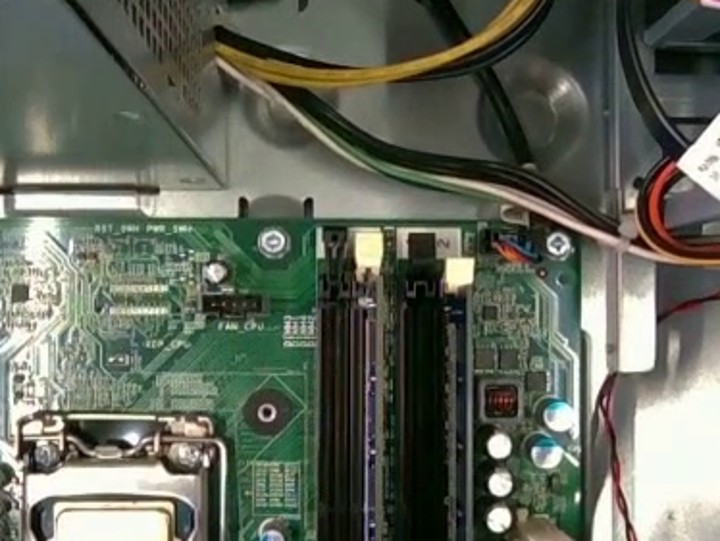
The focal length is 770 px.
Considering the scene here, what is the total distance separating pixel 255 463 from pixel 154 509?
1.07 inches

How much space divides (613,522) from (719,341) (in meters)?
0.06

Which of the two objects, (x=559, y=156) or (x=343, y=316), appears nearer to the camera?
(x=343, y=316)

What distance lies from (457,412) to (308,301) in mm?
47

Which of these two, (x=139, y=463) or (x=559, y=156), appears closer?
(x=139, y=463)

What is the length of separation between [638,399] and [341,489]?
0.287 ft

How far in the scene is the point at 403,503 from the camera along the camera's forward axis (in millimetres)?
187

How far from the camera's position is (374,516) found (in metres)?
0.18

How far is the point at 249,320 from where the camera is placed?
0.637ft

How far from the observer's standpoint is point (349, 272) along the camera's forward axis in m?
0.19

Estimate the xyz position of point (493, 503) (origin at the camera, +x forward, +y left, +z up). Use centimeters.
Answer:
(18.5, -3.3, -5.7)

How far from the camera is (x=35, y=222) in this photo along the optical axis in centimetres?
19.4

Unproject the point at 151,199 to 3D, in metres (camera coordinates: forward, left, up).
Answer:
(0.200, 0.055, 0.019)

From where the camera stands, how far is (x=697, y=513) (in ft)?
0.69

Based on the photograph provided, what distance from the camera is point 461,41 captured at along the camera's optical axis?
20.9cm

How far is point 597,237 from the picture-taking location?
18.8 cm

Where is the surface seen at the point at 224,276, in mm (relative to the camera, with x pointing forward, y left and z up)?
(190, 34, -2)

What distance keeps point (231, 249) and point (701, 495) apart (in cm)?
14.5

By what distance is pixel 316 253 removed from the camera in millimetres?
196

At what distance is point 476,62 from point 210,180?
7.0 cm
